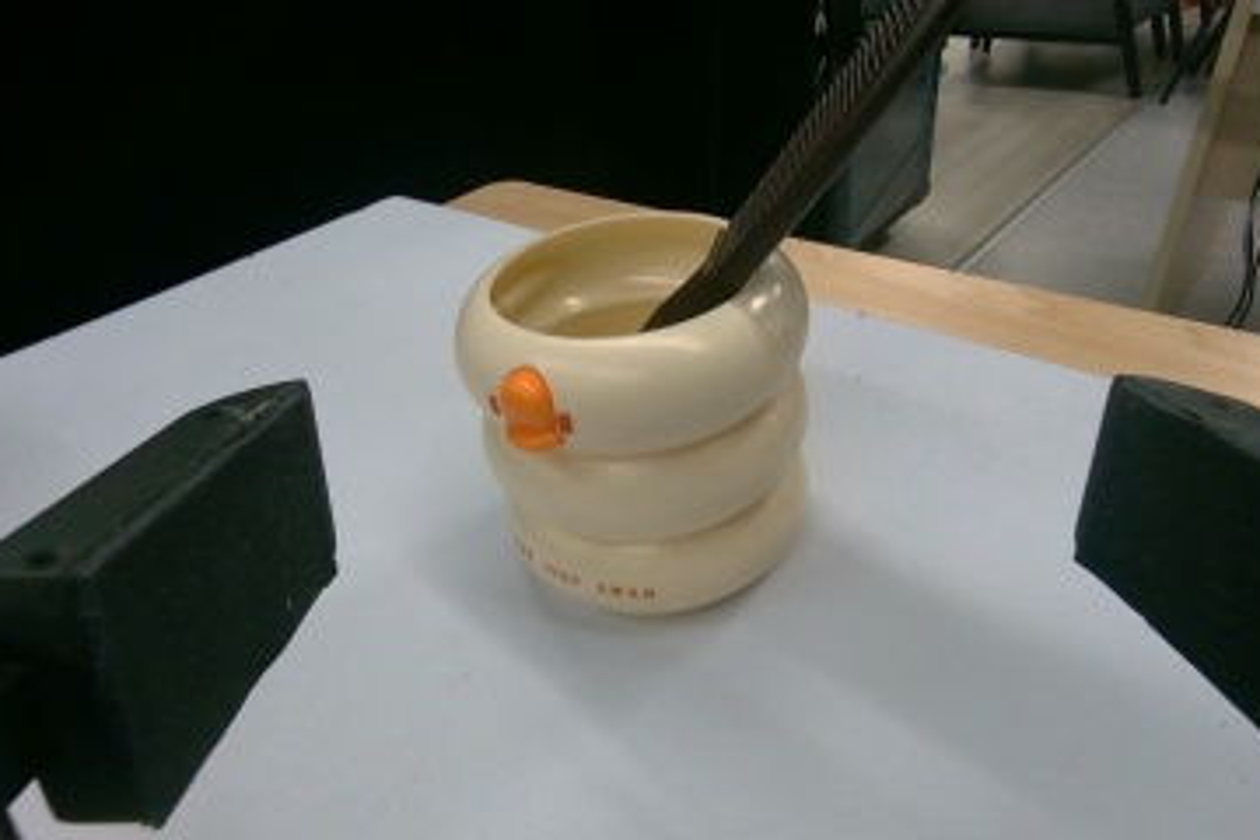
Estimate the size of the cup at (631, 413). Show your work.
True span ≈ 12.7 cm
Opposite edges: (631, 215), (631, 614)
Span in pixels = 614 − 215 = 399 px
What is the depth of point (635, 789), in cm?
19.7
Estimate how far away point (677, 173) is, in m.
1.423
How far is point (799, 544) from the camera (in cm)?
25.9
